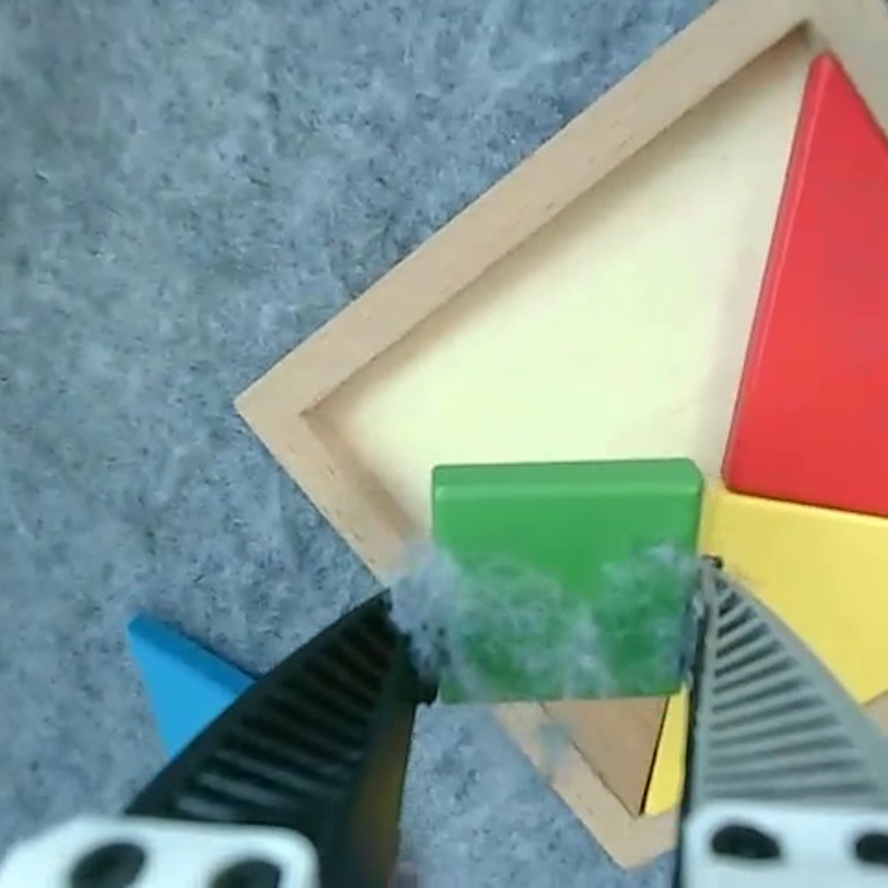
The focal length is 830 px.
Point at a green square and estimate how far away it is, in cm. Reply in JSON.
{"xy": [572, 555], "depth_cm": 11.4}
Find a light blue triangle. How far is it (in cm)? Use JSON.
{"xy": [195, 685], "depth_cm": 16.8}
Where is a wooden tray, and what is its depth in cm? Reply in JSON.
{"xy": [568, 322], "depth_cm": 14.3}
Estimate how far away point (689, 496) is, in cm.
11.2
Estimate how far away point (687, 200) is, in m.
0.134
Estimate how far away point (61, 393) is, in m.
0.161
